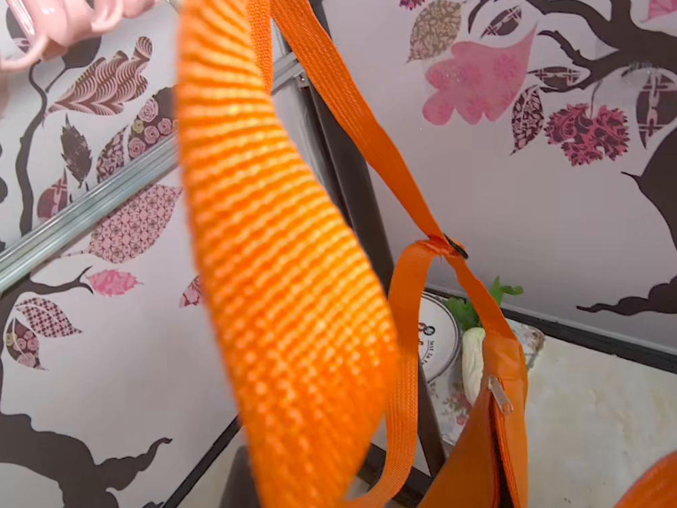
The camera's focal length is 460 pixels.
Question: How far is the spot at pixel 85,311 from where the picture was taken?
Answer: 56.3 cm

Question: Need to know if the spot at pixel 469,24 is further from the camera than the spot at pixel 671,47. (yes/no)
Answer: Yes

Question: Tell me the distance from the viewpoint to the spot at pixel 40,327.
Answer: 52.0 cm

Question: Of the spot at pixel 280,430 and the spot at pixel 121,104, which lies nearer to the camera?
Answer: The spot at pixel 280,430

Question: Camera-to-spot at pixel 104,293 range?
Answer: 57.9 cm

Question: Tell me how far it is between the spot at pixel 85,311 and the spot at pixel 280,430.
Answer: 59.0 cm

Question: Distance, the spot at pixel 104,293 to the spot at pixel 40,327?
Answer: 8.8 cm

